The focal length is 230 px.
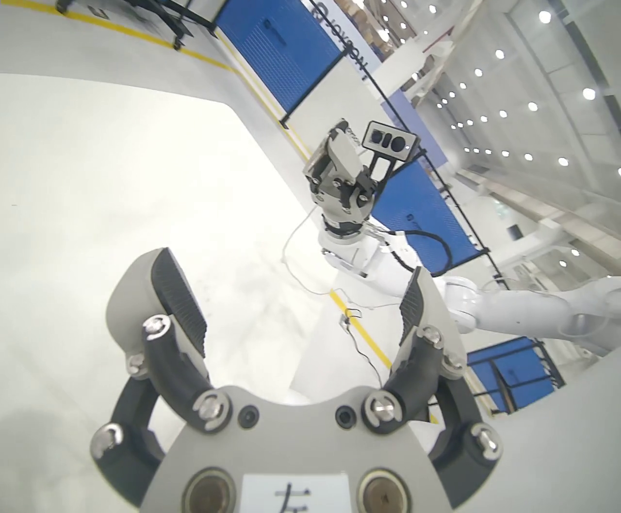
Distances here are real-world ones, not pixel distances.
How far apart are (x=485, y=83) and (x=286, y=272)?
784.1cm

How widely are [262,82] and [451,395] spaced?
3354mm

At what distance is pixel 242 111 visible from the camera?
2.260m

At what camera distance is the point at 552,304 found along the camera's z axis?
1.179 feet

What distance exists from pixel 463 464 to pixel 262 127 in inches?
109.96

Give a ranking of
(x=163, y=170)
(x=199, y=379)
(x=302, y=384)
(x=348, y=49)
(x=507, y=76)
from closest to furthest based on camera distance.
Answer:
(x=199, y=379), (x=163, y=170), (x=302, y=384), (x=348, y=49), (x=507, y=76)

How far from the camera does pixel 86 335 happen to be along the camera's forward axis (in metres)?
0.216

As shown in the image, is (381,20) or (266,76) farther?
(381,20)

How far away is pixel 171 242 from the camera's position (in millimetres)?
330

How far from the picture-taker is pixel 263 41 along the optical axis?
2421 mm

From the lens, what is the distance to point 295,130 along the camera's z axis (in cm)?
280.4

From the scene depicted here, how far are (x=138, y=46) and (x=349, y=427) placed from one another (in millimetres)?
2457

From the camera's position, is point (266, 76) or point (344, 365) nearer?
point (344, 365)

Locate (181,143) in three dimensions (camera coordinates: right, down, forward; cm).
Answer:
(-23.3, -21.8, 43.6)

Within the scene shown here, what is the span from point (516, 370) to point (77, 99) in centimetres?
367.7

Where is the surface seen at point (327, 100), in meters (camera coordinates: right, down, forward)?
(0.278, -1.739, 2.526)

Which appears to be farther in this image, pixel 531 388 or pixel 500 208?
pixel 500 208

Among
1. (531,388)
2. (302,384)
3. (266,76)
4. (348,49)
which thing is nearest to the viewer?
(302,384)

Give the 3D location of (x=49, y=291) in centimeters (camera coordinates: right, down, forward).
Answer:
(-24.4, 3.3, 20.7)

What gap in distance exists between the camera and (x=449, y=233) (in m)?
2.685

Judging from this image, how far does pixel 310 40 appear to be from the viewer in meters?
2.292

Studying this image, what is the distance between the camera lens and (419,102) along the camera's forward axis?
244.42 inches

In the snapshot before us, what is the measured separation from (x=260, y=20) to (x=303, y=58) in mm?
631
